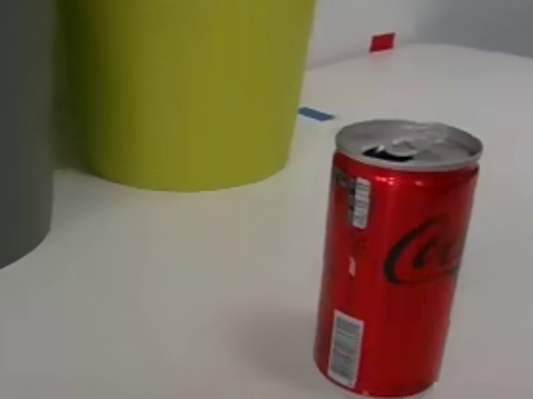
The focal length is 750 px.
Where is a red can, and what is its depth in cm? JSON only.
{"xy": [398, 214], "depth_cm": 26.2}
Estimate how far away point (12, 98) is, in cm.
37.7
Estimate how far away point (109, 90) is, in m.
0.486
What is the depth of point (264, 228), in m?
0.453
